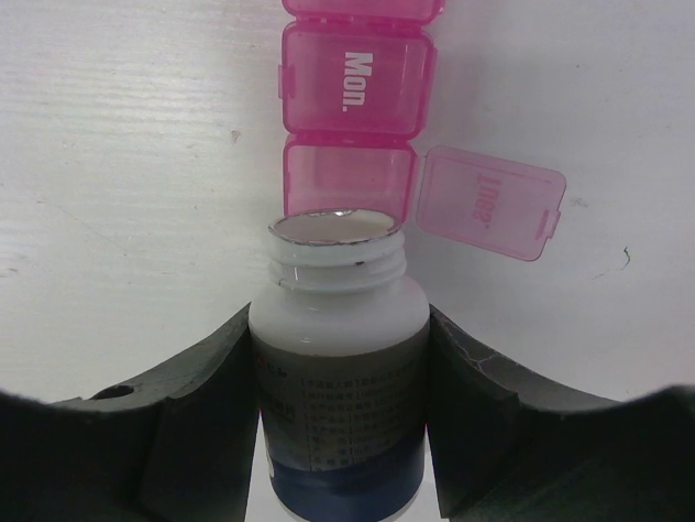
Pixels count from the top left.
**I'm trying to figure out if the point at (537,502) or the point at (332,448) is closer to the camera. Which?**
point at (537,502)

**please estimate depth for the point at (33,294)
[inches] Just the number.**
6.6

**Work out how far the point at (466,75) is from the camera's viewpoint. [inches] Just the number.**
5.2

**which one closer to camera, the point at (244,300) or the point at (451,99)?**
point at (451,99)

